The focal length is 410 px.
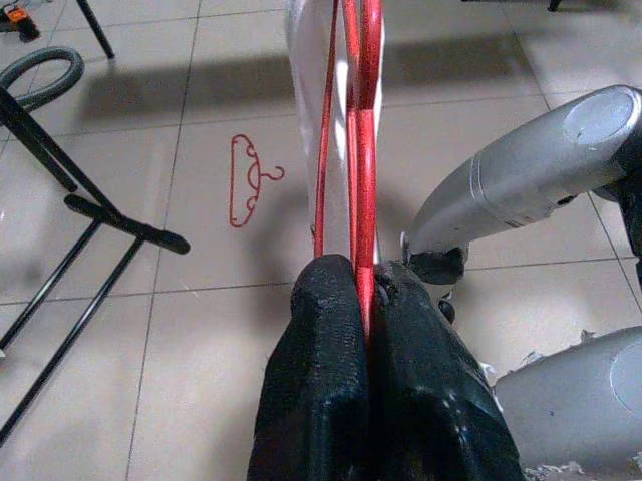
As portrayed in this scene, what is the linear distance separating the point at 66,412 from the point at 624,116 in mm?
1079

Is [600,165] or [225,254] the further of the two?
[225,254]

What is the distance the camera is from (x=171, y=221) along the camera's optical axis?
42.85 inches

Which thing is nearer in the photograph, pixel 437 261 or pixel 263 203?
pixel 437 261

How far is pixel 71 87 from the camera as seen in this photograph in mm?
1356

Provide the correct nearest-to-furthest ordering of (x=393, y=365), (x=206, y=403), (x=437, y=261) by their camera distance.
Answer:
1. (x=393, y=365)
2. (x=437, y=261)
3. (x=206, y=403)

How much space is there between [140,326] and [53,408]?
0.239 m

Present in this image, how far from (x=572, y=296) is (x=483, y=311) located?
212mm

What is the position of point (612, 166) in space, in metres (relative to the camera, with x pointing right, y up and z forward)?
(0.236, 0.060, 0.335)

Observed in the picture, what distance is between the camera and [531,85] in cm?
126.4

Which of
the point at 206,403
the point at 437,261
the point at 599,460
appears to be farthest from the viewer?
the point at 206,403

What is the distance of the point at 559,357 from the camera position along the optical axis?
33.0 cm

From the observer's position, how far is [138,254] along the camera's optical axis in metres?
1.044

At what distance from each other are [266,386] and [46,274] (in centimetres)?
120.6

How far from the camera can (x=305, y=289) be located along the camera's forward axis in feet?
0.245

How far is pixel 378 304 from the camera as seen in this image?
0.243 ft

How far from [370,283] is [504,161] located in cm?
38.9

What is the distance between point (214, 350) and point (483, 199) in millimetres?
704

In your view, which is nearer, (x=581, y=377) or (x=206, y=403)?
(x=581, y=377)

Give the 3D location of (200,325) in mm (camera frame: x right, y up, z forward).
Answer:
(-296, -200, 949)

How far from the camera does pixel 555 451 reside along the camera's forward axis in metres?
0.310

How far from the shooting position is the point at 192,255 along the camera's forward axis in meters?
1.037

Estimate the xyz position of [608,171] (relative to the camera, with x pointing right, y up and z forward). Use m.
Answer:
(0.237, 0.057, 0.341)
